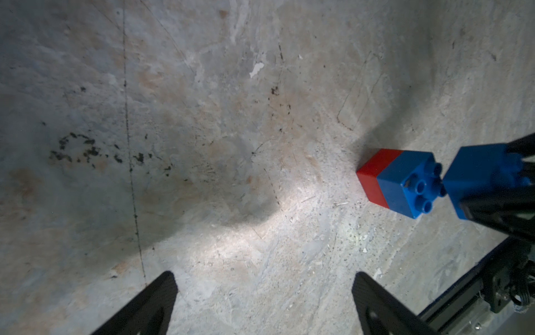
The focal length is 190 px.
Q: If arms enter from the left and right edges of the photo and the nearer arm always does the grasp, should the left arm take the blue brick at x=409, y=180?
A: no
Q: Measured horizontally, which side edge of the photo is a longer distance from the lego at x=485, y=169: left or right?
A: left
